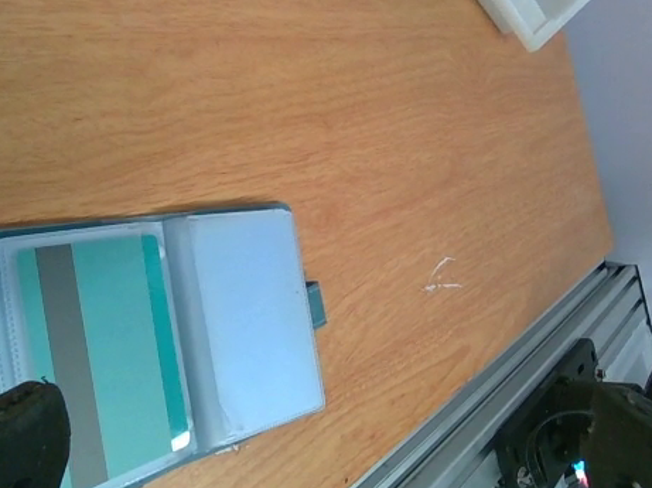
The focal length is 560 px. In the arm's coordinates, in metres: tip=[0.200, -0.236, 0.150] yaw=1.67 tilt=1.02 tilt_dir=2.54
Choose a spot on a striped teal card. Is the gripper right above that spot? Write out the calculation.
Striped teal card: pixel (106, 358)
Spot straight below the gripper: (28, 384)
Offset right in the image ≈ 0.022 m
Offset up in the image ≈ 0.009 m
Image right, in the arm's axes = (cos(yaw), sin(yaw)) = (cos(1.67), sin(1.67)) = (-0.099, 0.995)
Image up, in the arm's axes = (-sin(yaw), cos(yaw)) = (-0.995, -0.099)
Move = offset right · image right + offset up · image up = 0.022 · (-0.099, 0.995) + 0.009 · (-0.995, -0.099) = (-0.011, 0.021) m
Target = tip + move = (0.200, -0.236) + (-0.011, 0.021) = (0.189, -0.215) m
Length of the move = √((-0.011)² + 0.021²) = 0.024 m
Lined up (within 0.02 m)? 0.024 ≥ 0.02, so no
